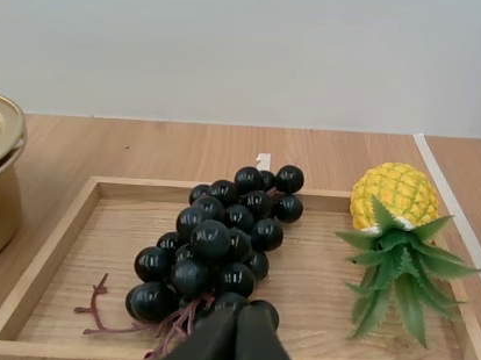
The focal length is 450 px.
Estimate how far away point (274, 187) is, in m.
0.324
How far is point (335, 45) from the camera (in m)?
0.434
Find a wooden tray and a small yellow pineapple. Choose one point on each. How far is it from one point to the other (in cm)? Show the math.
Wooden tray: at (31, 344), depth ≈ 22.3 cm
Small yellow pineapple: at (401, 187), depth ≈ 28.4 cm
Offset across the image ≈ 21.4 cm
Depth offset = 28.4 − 22.3 = 6.1 cm
Total distance = √(offset across the image² + depth offset²) = √(21.4² + 6.1²) = 22.3 cm
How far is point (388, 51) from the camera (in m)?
0.437
